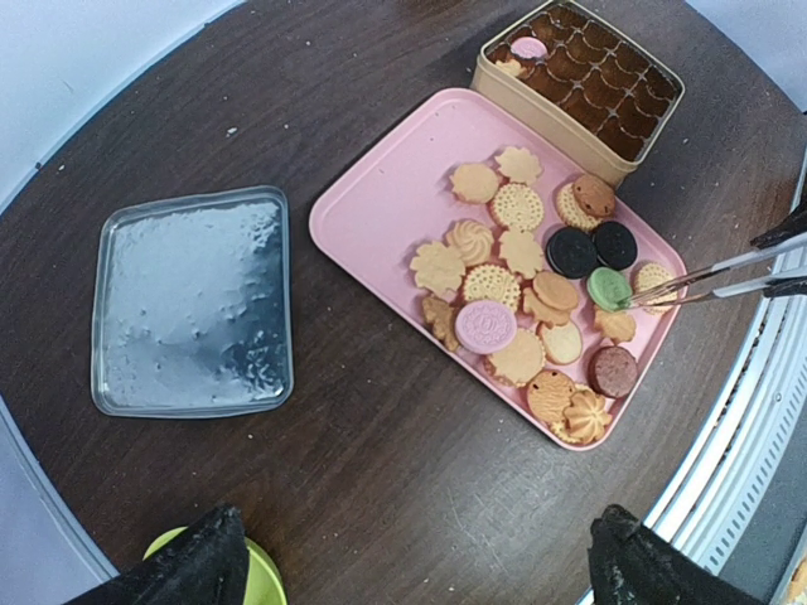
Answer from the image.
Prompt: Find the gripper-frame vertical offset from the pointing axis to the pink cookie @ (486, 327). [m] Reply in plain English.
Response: In the tool frame, the vertical correction needed to align with the pink cookie @ (486, 327) is 0.046 metres down.

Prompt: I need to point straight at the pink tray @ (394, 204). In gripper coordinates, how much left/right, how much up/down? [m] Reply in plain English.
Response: The alignment correction needed for the pink tray @ (394, 204) in the end effector's frame is 0.021 metres left and 0.028 metres up.

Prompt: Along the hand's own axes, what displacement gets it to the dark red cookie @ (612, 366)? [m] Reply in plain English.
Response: The TCP reaches the dark red cookie @ (612, 366) after a tool-frame translation of 0.158 metres right, 0.082 metres down and 0.213 metres forward.

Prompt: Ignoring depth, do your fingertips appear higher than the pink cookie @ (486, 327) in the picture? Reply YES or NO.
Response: NO.

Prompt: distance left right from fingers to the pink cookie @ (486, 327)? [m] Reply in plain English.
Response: Centering the tool tip on the pink cookie @ (486, 327) calls for a sideways translation of 0.049 metres right.

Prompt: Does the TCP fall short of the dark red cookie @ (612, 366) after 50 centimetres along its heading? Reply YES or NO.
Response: NO

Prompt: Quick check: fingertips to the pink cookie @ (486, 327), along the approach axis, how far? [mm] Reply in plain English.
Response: The forward distance from the fingertips along the approach axis to the pink cookie @ (486, 327) is 213 millimetres.

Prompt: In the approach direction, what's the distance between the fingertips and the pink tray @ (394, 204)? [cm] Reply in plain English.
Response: The fingertips would draw even with the pink tray @ (394, 204) after a forward move of 29.5 centimetres.

